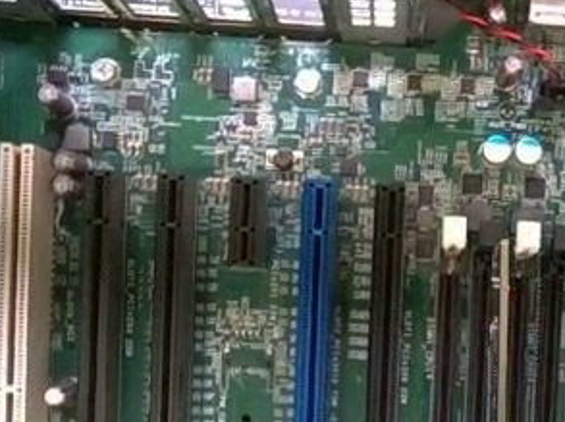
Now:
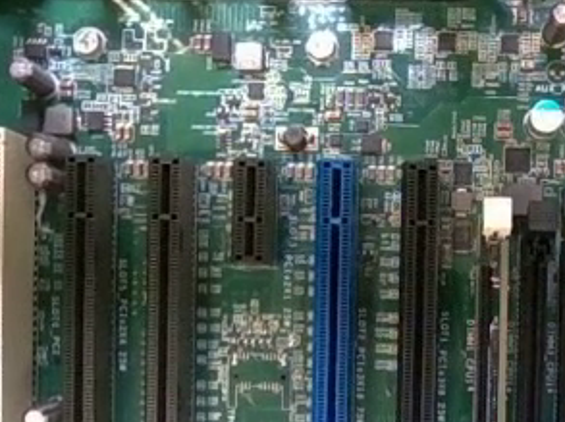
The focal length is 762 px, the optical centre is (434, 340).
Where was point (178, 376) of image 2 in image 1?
[179, 361]
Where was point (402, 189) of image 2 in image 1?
[374, 206]
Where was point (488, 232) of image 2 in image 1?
[447, 244]
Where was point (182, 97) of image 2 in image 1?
[185, 121]
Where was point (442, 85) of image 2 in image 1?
[410, 119]
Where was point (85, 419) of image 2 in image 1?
[98, 396]
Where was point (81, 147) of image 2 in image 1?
[96, 162]
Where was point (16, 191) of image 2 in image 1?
[41, 199]
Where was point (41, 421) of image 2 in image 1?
[59, 397]
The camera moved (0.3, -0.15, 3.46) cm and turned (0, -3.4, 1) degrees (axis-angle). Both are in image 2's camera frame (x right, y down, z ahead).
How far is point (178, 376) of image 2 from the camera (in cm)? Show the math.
Match in image 1: (179, 361)
Lens distortion: small
Without the rotation = (179, 361) rotated by (0, 3.4, -1) degrees = (229, 365)
Shift in x = 229 − 178 = 51 px
Pixels from centre = 229 − 434 = -205 px
Depth = (focal length × move right − pixels from centre × move ahead) ÷ shift = (762 × 0.3 − (-205) × 3.46) ÷ 51 = (228.6 − (-709.3)) ÷ 51 = 937.9 ÷ 51 = 18.4 cm
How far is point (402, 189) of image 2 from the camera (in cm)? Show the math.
Match in image 1: (374, 206)
Lens distortion: small
Without the rotation = (374, 206) rotated by (0, 3.4, -1) degrees = (417, 207)
Shift in y = 207 − 189 = 18 px
Pixels from centre = 207 − 340 = -133 px
Depth = (focal length × move down − pixels from centre × move ahead) ÷ shift = (762 × (-0.15) − (-133) × 3.46) ÷ 18 = (-114.3 − (-460.18)) ÷ 18 = 345.88 ÷ 18 = 19.2 cm
